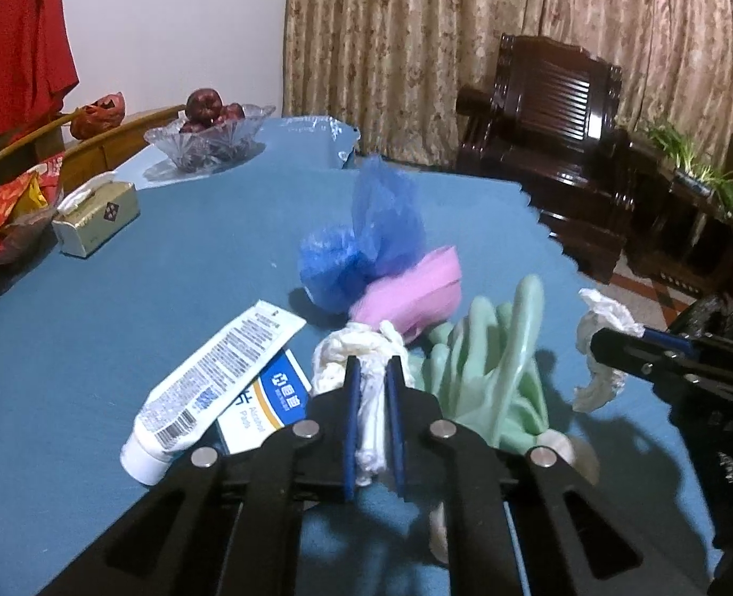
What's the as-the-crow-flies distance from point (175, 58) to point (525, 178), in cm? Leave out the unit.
184.9
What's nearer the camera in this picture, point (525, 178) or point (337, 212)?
point (337, 212)
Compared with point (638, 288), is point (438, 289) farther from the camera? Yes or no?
No
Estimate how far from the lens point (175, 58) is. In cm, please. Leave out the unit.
118.6
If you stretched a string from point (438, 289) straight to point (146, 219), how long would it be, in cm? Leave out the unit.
40.5
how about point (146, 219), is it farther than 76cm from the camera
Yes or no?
No
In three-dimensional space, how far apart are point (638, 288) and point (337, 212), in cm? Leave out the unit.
145.3
